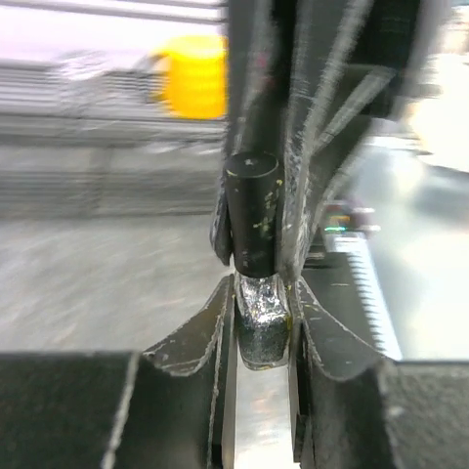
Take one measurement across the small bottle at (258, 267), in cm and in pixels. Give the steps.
Actual size: about 6.7 cm
Edge pixels: (249, 151), (267, 368)
Size in the image = sqrt((267 - 249)^2 + (368 - 151)^2) = 218 px
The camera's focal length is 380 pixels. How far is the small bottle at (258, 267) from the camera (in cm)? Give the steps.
Distance from the camera = focal length * actual size / size in the image = 380 * 6.7 / 218 = 11.7 cm
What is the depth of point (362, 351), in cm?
7.9
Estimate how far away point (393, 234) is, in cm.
62.1
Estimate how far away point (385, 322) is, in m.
0.50
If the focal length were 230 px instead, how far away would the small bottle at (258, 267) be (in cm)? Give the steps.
Distance from the camera = focal length * actual size / size in the image = 230 * 6.7 / 218 = 7.1 cm
